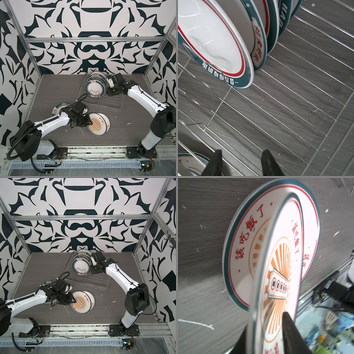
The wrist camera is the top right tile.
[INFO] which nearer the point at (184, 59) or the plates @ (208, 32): the plates @ (208, 32)
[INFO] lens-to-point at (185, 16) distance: 5.9 inches
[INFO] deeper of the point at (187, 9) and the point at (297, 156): the point at (297, 156)
